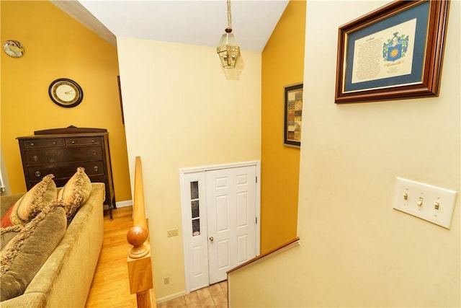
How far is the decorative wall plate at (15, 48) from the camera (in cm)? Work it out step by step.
Edge pixels: (3, 48), (24, 48)
Physical size ~ 28.7 cm
Size in pixels = 24 - 3 = 21 px
Focal length ~ 220 px
Depth = focal length * physical size / size in pixels = 220 * 28.7 / 21 = 300.7 cm
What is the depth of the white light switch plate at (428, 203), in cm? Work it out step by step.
Edge pixels: (393, 196), (453, 211)
Physical size ~ 20.3 cm
Size in pixels = sqrt((453 - 393)**2 + (211 - 196)**2) = 62 px
Depth = focal length * physical size / size in pixels = 220 * 20.3 / 62 = 72.0 cm
